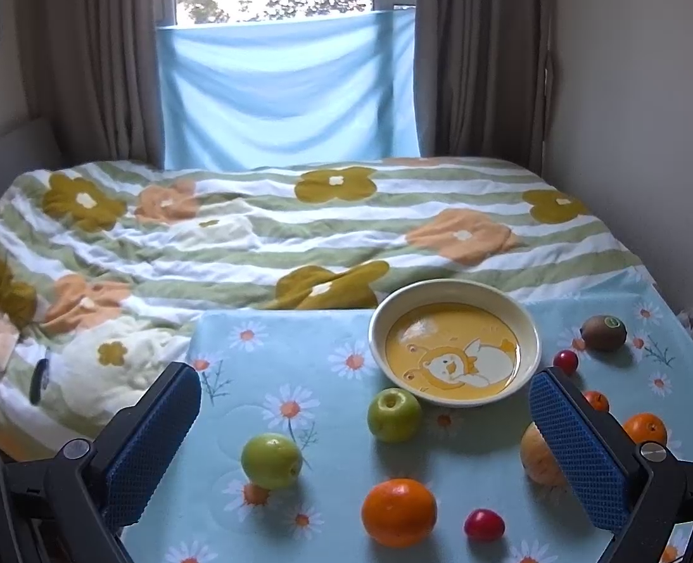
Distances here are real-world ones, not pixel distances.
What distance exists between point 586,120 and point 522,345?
1.157 metres

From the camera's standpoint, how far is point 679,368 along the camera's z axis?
1.213 feet

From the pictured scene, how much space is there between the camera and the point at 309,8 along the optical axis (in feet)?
4.340

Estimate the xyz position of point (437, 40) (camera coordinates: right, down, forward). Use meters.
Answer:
(0.346, -0.932, 1.279)

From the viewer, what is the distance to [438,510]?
0.299 meters

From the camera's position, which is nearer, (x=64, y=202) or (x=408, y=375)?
(x=408, y=375)

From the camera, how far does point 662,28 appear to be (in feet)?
2.102

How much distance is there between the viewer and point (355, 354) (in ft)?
1.514

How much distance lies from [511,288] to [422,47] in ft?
3.422

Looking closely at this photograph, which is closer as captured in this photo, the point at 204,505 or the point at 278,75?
the point at 204,505

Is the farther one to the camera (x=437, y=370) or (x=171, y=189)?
(x=171, y=189)

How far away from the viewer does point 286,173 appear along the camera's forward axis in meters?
1.318

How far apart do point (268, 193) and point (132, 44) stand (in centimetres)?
87.0

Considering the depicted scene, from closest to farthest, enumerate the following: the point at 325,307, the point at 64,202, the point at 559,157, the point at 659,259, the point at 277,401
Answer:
the point at 277,401
the point at 325,307
the point at 659,259
the point at 64,202
the point at 559,157

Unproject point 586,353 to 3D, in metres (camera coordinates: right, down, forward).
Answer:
(0.303, 0.097, 0.424)

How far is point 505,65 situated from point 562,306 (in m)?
1.275

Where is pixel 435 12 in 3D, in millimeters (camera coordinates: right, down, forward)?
(328, -1015, 1197)

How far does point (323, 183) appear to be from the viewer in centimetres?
123.9

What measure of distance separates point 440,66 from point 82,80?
1477mm

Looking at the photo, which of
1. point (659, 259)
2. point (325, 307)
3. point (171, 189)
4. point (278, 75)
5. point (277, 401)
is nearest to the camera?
point (277, 401)

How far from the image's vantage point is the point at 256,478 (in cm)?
30.3

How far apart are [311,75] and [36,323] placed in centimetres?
135.9

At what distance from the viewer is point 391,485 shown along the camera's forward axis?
28.4 cm
